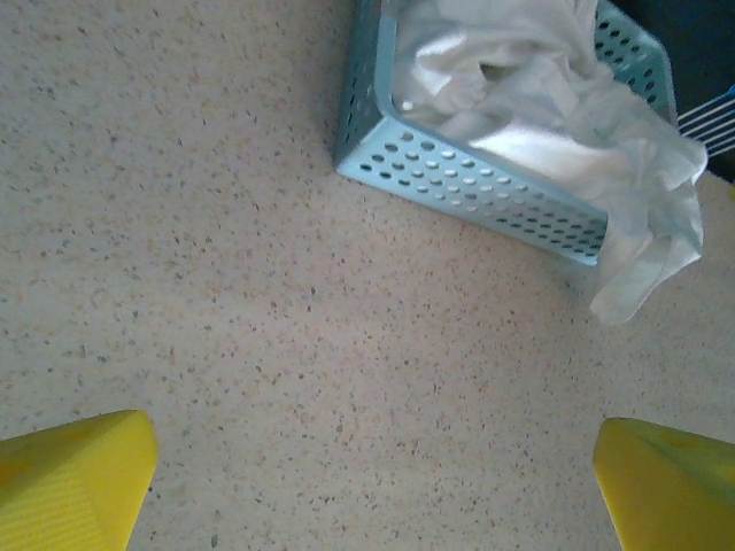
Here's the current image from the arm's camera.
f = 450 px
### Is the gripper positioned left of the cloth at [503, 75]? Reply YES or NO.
YES

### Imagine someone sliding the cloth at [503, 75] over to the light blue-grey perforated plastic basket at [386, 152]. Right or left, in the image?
left

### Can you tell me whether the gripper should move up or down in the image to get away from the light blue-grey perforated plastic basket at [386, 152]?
down

